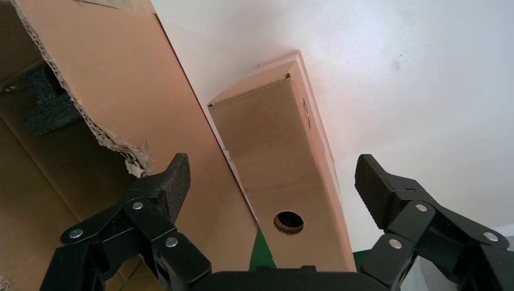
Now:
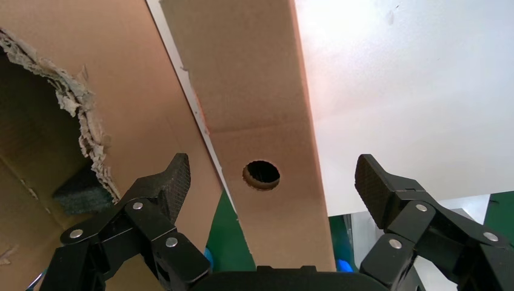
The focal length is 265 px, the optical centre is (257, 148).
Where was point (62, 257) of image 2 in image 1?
on the gripper
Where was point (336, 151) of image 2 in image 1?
hidden
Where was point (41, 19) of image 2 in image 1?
[118, 110]
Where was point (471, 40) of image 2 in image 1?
[476, 75]
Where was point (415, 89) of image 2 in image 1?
[430, 122]
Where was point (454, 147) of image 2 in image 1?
[482, 172]
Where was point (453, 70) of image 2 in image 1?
[464, 103]
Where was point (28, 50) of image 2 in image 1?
[111, 135]
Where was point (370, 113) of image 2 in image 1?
[390, 148]
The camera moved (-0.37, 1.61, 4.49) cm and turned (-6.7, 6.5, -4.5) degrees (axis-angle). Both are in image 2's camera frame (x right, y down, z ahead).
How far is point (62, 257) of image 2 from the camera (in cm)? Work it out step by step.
Match in image 1: it moves with the camera, so can't triangulate
Depth ~ 8.1 cm
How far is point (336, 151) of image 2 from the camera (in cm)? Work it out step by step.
Match in image 1: hidden, so can't triangulate
Depth ~ 43.1 cm
